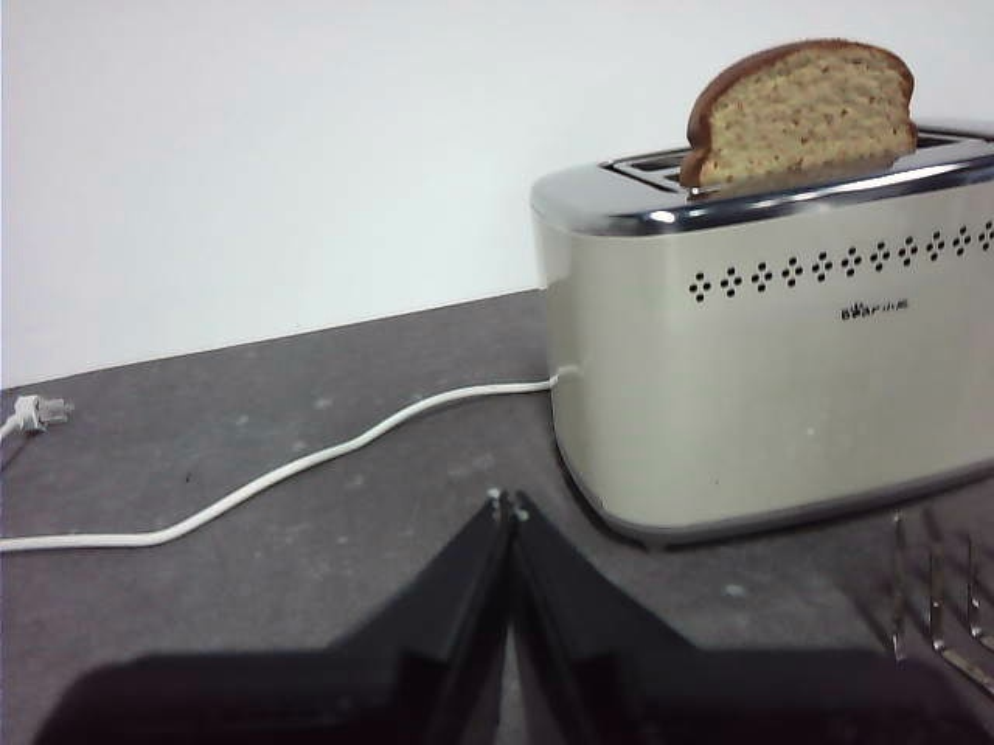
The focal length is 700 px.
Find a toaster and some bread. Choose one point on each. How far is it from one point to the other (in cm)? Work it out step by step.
Toaster: at (771, 356), depth ≈ 31.1 cm
Bread: at (819, 104), depth ≈ 31.1 cm
Gap in the image plane ≈ 11.2 cm
Depth gap = 31.1 − 31.1 = 0.0 cm
Total distance = √(gap in the image plane² + depth gap²) = √(11.2² + 0.0²) = 11.2 cm
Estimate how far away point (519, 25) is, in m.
0.702
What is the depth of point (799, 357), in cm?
31.3
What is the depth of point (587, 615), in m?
0.086
